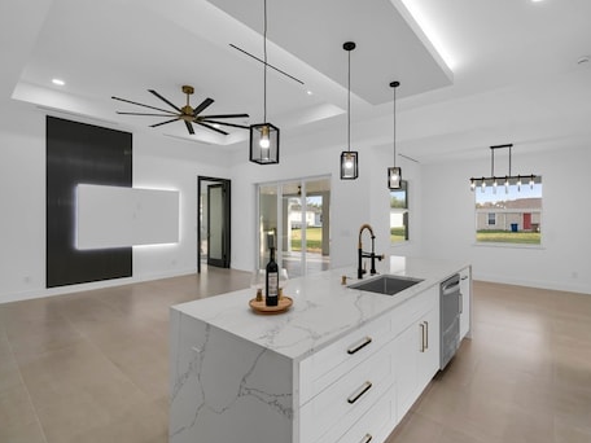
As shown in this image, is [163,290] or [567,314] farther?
[163,290]

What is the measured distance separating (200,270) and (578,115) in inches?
294

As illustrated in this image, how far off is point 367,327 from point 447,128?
3686 mm

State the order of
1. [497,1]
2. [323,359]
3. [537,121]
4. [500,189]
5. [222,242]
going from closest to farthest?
[323,359] < [497,1] < [537,121] < [500,189] < [222,242]

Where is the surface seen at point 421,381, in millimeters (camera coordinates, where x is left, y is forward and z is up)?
(-933, 2286, -1164)

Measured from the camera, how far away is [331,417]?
139cm

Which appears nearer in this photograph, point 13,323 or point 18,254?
point 13,323

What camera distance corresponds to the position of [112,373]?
293 centimetres

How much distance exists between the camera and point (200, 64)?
3868 millimetres

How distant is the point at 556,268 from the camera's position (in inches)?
218

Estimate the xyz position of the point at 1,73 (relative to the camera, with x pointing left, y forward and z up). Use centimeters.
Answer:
(337, 392, 172)

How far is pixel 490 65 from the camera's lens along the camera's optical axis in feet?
10.5

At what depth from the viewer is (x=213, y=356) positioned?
5.08 ft

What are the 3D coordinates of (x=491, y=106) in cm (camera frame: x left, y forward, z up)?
(-254, 387, 147)

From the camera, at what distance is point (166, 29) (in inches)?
124

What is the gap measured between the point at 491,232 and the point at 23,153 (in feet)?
28.1

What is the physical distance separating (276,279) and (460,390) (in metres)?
1.90

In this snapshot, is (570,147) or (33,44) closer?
(33,44)

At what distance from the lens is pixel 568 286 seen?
5.39 meters

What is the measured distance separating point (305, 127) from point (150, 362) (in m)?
4.35

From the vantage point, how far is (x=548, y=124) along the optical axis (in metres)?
3.86

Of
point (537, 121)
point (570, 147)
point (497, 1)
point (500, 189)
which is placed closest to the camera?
point (497, 1)

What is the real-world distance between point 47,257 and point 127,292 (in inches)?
53.2
